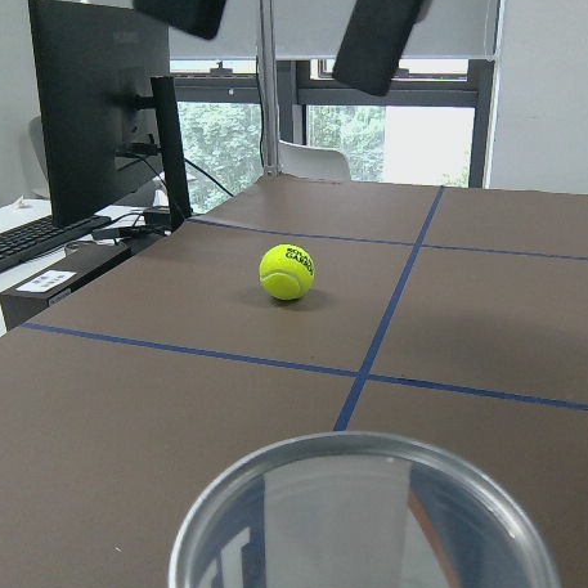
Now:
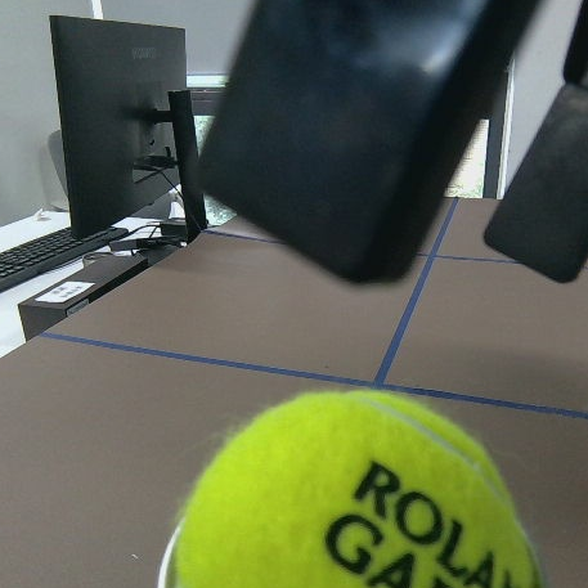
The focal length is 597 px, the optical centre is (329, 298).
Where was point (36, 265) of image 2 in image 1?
[17, 254]
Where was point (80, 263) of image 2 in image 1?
[62, 251]
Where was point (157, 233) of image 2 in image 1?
[141, 221]
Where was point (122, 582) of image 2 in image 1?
[105, 575]
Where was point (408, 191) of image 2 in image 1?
moved
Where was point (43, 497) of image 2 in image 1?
[24, 490]
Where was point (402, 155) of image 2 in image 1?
moved
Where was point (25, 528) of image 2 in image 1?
[5, 521]
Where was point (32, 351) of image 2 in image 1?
[13, 342]
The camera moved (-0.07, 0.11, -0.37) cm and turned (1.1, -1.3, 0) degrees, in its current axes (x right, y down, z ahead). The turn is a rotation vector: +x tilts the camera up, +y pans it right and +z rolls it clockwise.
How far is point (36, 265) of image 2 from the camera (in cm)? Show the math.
Match in image 1: (17, 254)
Lens distortion: small
Without the rotation = (17, 254) rotated by (-1.1, 1.3, 0) degrees = (34, 266)
Disparity in x = 34 - 36 = -2 px, too small to triangulate
Depth by eye ≈ 114.8 cm
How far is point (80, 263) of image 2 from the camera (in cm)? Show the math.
Match in image 1: (62, 251)
Lens distortion: small
Without the rotation = (62, 251) rotated by (-1.1, 1.3, 0) degrees = (78, 263)
Disparity in x = 78 - 80 = -2 px, too small to triangulate
Depth by eye ≈ 121.4 cm
